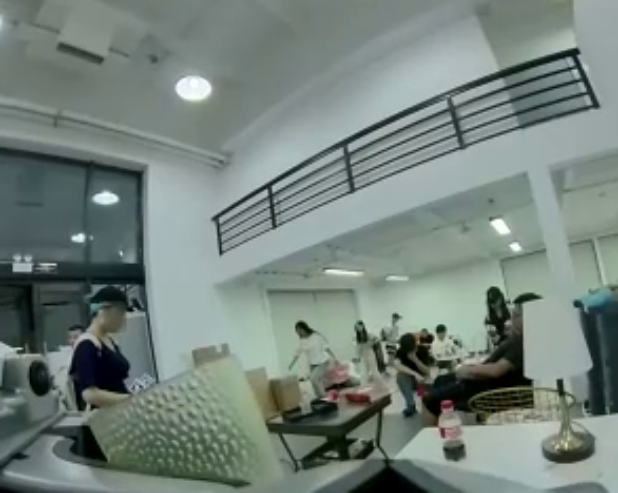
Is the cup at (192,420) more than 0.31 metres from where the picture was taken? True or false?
false
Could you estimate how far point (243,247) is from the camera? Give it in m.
about 5.45 metres
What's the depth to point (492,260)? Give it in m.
about 5.74 metres
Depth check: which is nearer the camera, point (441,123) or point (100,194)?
point (441,123)
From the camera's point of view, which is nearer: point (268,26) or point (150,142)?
point (268,26)
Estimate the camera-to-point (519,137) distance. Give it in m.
about 2.77 metres
